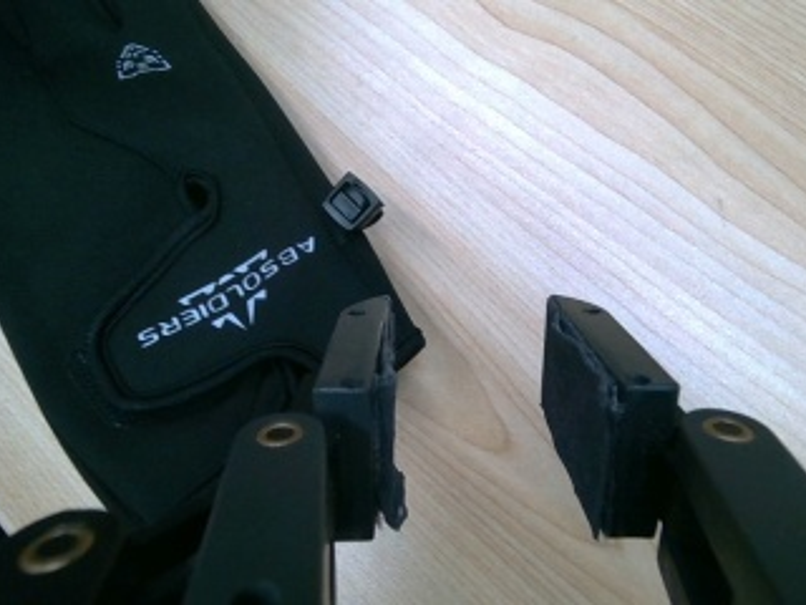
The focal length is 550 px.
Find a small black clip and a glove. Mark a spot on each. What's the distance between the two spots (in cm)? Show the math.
Small black clip: at (353, 205), depth ≈ 15.2 cm
Glove: at (107, 149), depth ≈ 16.2 cm
Difference in the image plane ≈ 7.7 cm
Depth difference = 16.2 − 15.2 = 1.0 cm
Straight-line distance = √(difference in the image plane² + depth difference²) = √(7.7² + 1.0²) = 7.8 cm
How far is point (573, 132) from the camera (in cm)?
18.3
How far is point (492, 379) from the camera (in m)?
0.16
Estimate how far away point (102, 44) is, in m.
0.17
